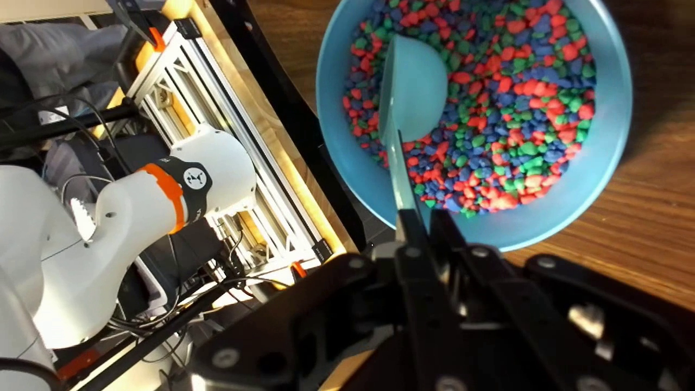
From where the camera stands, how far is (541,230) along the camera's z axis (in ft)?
0.706

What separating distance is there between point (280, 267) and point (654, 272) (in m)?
0.699

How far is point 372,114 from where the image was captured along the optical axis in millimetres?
269

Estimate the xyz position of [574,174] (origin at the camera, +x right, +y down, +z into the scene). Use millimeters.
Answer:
(120, -12, 213)

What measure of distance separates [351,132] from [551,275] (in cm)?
19.0

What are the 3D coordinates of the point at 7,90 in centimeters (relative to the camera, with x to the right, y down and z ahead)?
(-112.8, -35.1, 131.2)

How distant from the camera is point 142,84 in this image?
0.856 metres

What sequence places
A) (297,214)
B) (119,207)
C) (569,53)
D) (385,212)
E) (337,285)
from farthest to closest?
(297,214), (119,207), (385,212), (569,53), (337,285)

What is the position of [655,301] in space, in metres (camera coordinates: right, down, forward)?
(0.079, 0.027, 0.104)

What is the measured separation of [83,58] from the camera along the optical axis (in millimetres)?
1479

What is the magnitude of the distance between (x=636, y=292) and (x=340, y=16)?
19.9 centimetres

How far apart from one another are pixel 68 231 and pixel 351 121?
0.531 meters

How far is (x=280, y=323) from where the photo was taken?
9.5cm

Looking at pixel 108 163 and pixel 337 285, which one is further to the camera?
pixel 108 163

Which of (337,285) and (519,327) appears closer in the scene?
(519,327)

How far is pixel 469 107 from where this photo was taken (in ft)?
0.842

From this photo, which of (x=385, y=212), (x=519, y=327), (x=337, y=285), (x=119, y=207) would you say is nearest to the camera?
(x=519, y=327)

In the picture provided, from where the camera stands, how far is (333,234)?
2.522 ft

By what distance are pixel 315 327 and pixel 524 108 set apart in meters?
0.184

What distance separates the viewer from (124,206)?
61.4cm

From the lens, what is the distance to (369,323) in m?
0.123

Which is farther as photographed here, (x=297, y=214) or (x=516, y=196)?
(x=297, y=214)

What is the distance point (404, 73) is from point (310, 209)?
1.890 feet
